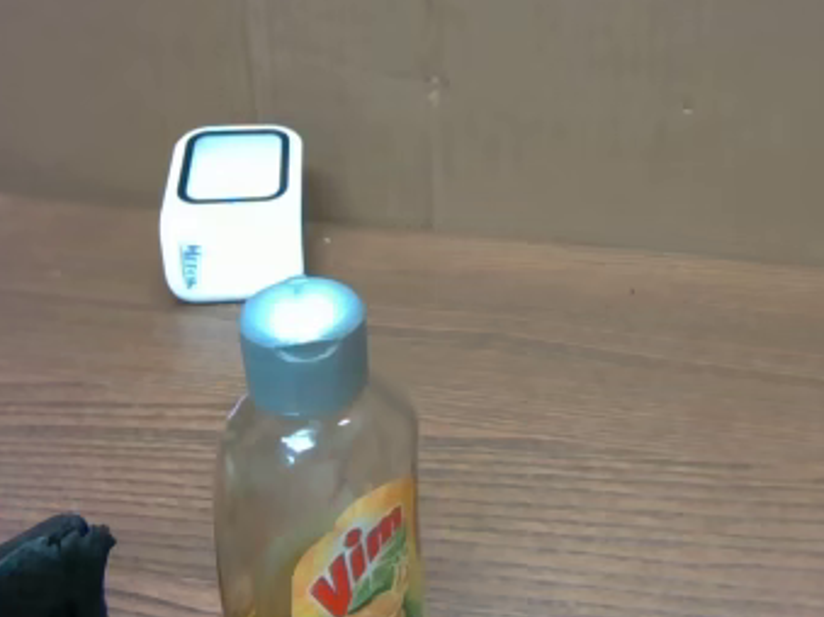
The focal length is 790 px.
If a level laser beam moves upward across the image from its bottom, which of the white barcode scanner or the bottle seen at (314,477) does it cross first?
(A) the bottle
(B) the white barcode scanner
A
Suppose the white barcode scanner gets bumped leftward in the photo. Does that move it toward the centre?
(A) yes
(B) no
B
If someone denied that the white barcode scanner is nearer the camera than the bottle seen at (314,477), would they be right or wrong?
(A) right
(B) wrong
A
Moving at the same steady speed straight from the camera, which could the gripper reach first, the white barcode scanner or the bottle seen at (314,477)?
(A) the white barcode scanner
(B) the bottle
B
